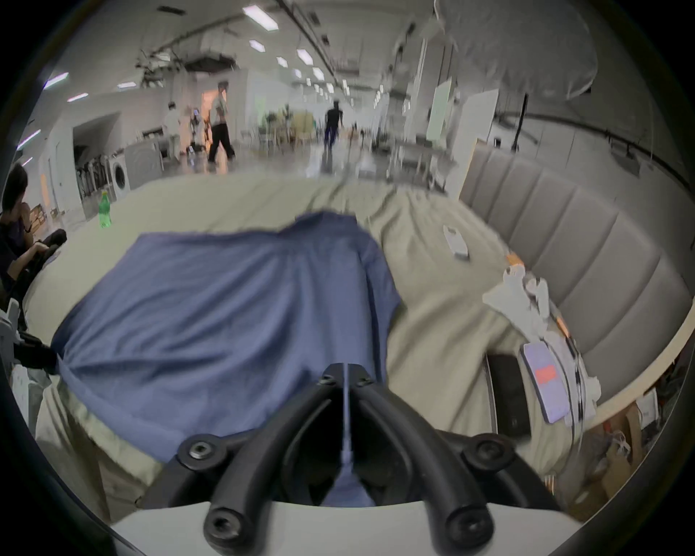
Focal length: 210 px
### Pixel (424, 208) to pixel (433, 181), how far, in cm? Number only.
273.9

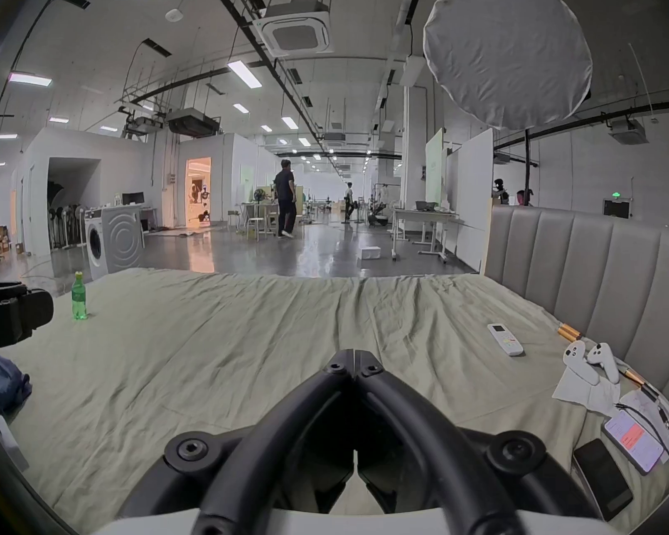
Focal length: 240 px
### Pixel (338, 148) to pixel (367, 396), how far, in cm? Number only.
824.3

